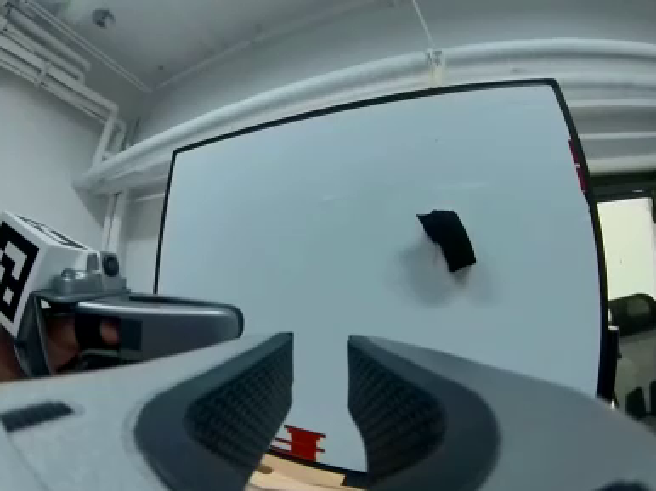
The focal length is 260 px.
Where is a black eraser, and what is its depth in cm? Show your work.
Pixel: (446, 238)
Edge pixels: (433, 209), (464, 270)
Size in the image = √((464 − 433)² + (270 − 209)²) = 68 px
Real size ≈ 13.9 cm
Distance = focal length × real size ÷ size in the image = 260 × 13.9 ÷ 68 = 53.1 cm
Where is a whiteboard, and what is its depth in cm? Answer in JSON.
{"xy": [299, 238], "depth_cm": 62.2}
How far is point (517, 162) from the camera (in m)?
0.496
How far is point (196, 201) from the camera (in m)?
0.771
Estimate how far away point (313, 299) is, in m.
0.576
